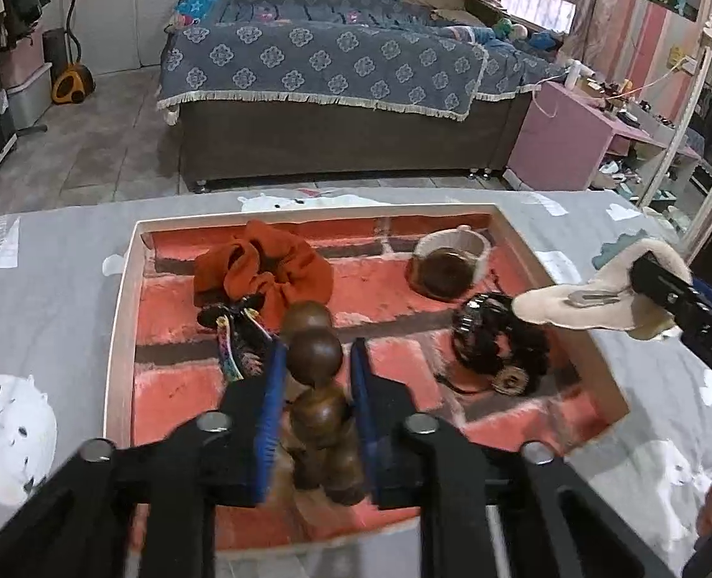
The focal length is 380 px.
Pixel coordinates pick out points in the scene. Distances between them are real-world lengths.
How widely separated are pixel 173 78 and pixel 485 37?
2.08m

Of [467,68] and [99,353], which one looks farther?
[467,68]

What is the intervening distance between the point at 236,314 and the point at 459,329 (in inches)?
6.25

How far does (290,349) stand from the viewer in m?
0.12

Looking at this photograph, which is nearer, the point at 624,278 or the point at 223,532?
the point at 223,532

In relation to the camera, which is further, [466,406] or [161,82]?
[161,82]

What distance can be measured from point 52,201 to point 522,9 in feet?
12.05

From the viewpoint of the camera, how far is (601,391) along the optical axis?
0.817ft

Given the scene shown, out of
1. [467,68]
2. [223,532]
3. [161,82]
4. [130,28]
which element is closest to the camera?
[223,532]

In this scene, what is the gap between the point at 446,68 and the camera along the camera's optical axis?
1.39 m

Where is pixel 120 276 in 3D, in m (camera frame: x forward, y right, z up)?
(0.261, -0.184, 0.007)

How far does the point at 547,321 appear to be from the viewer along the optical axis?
7.37 inches

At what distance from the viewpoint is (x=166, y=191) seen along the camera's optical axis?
150.4 centimetres

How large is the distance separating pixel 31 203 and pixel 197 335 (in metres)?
1.79

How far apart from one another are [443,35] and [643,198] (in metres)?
1.57

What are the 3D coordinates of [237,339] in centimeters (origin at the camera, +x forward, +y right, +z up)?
(22.6, -7.2, -3.2)

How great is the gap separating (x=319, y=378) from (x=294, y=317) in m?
0.03

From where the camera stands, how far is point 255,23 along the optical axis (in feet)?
3.54

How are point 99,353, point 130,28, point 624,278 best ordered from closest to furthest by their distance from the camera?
point 624,278, point 99,353, point 130,28

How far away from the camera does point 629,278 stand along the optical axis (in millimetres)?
188

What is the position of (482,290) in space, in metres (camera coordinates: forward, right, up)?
(0.322, 0.110, -0.003)

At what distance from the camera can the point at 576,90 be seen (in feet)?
4.97

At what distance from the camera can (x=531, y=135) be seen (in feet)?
5.65
